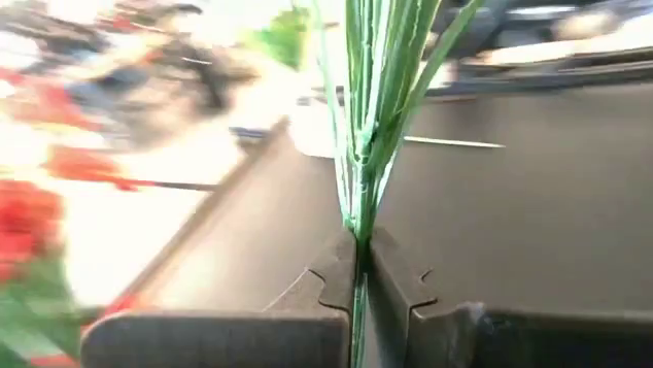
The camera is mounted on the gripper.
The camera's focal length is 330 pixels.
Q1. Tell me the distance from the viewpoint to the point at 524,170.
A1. 41.7 cm

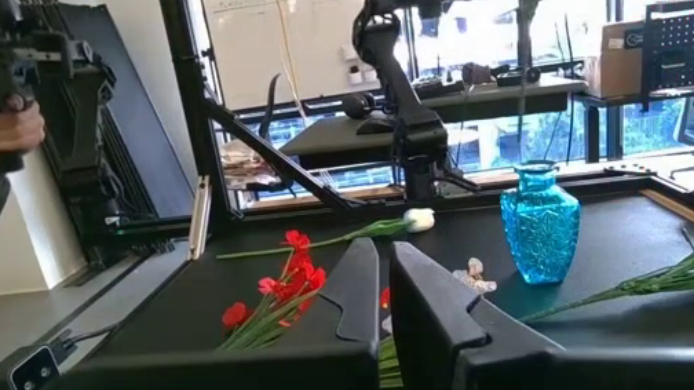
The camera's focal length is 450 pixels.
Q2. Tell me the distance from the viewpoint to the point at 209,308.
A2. 54.6 cm

